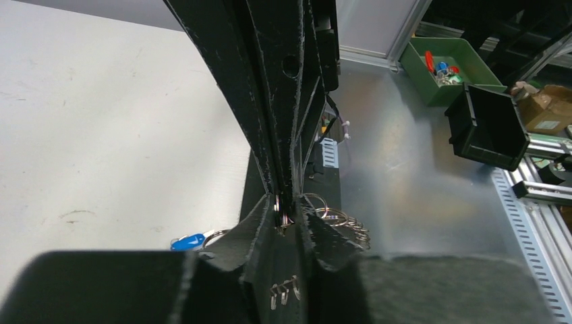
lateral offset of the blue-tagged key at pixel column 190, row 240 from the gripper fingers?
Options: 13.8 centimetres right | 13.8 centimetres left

13.8 centimetres left

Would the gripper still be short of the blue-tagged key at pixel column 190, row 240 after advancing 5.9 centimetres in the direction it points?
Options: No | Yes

Yes

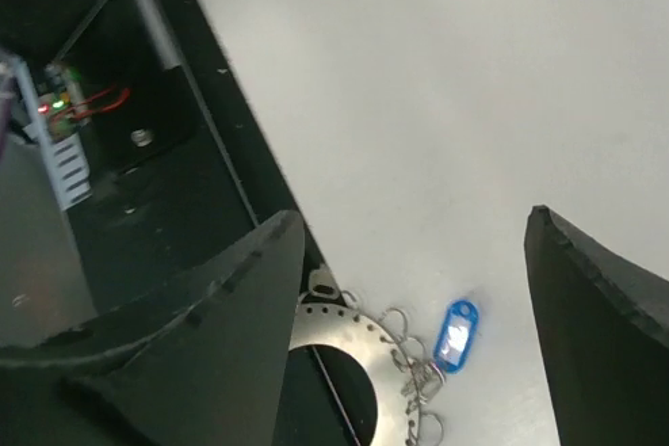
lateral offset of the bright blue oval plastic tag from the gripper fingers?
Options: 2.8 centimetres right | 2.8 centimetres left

2.8 centimetres right

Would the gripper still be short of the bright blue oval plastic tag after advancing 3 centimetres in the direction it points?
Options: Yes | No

Yes

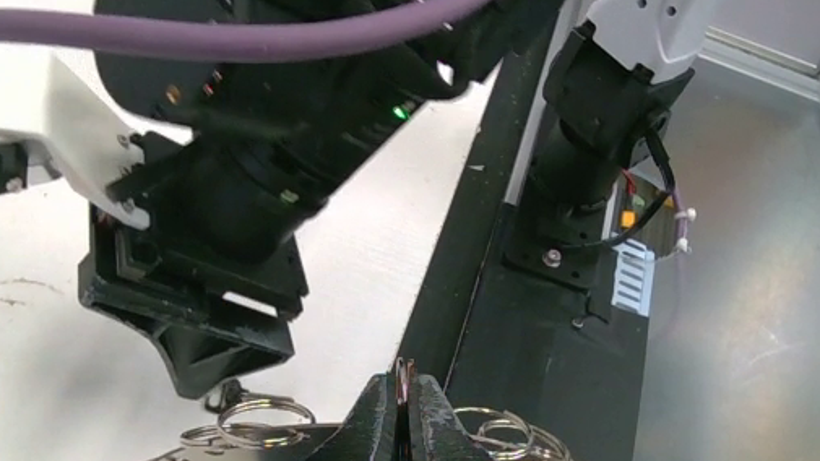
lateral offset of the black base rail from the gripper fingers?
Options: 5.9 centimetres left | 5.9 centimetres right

5.9 centimetres right

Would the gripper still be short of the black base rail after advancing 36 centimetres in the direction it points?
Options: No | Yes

No

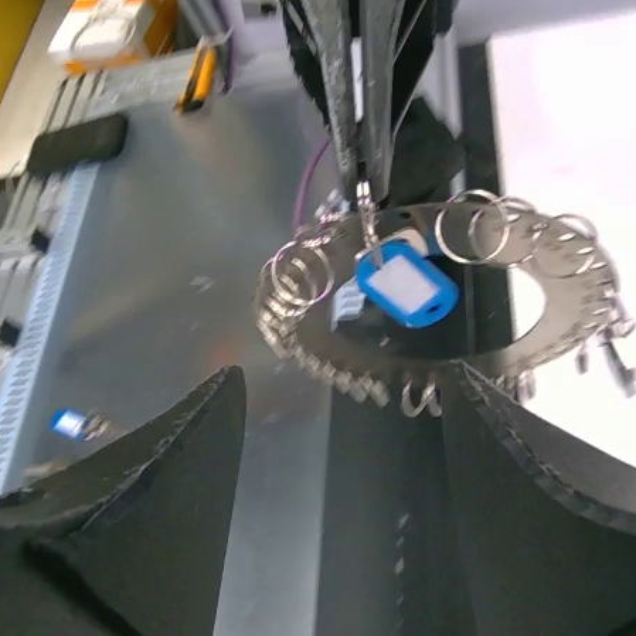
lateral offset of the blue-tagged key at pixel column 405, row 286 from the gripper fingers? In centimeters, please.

2.0 centimetres right

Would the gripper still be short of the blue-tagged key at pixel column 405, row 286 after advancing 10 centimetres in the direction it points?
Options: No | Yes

No

